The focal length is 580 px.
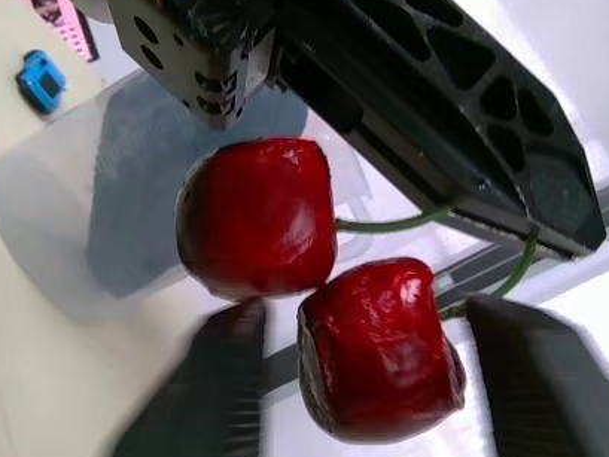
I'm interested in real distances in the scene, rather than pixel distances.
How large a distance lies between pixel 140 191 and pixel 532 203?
37.5cm

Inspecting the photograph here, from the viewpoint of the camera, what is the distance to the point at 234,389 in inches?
2.83

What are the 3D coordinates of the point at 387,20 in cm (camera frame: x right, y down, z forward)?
(1.4, -3.6, 10.4)

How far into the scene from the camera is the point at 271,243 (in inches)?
3.91

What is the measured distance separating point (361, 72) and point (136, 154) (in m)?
0.36

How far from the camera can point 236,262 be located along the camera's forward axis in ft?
0.33

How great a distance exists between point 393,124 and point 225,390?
0.06 m

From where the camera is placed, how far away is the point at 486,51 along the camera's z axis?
4.07 inches

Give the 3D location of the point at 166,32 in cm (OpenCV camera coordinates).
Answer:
(-2.5, -3.5, 10.7)

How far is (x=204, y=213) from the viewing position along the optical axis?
10.2 centimetres

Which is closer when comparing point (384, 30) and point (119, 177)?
point (384, 30)

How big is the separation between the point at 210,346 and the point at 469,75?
65 millimetres

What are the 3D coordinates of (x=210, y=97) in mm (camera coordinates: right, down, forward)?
(-18, -25, 115)

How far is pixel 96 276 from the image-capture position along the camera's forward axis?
450 mm

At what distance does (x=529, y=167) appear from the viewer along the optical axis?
0.10m

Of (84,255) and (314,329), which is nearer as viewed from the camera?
(314,329)

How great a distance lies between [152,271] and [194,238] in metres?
0.38

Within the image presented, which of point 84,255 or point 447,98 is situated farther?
point 84,255

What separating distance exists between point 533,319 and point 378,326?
0.03 metres

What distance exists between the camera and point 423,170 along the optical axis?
0.347ft

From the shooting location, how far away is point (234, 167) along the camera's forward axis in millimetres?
100
